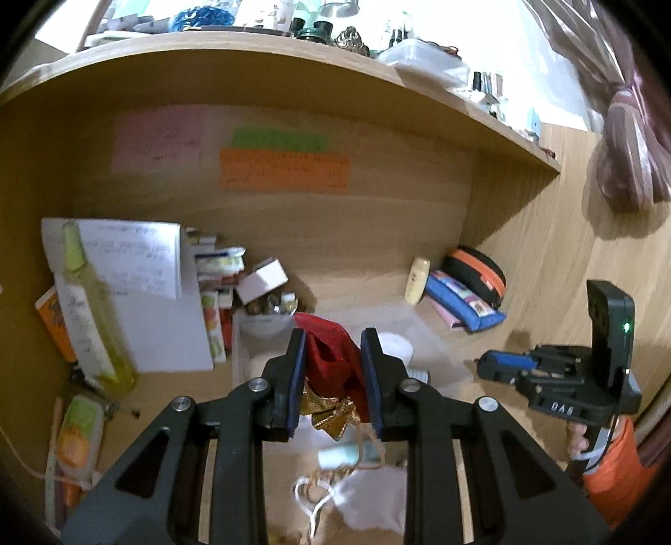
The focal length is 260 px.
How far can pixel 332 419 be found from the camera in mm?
112

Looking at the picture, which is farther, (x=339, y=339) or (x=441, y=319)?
(x=441, y=319)

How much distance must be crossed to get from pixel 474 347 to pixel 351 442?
1.007 ft

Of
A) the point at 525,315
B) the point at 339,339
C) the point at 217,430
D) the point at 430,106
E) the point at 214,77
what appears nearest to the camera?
the point at 217,430

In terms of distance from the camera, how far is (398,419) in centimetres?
6.6

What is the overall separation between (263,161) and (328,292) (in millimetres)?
265

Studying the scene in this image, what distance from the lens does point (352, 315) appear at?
1.152 ft

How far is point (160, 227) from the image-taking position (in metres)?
0.176

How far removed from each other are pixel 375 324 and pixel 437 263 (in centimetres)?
29.1

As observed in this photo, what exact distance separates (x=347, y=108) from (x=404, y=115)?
0.242 feet

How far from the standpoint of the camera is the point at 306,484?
0.187 meters

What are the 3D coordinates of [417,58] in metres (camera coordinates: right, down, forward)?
(0.058, -0.152, 0.129)

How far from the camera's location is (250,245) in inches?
15.45

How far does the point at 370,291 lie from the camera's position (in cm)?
53.2

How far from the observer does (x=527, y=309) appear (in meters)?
0.410

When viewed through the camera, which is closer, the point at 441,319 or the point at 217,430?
the point at 217,430

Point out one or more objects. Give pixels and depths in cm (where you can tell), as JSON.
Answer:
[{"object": "yellow bottle", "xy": [90, 319]}, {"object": "clear plastic bin", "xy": [240, 330]}, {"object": "red pouch", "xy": [328, 356], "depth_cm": 11.8}]

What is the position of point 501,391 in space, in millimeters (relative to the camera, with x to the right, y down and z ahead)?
(262, 190, 313)
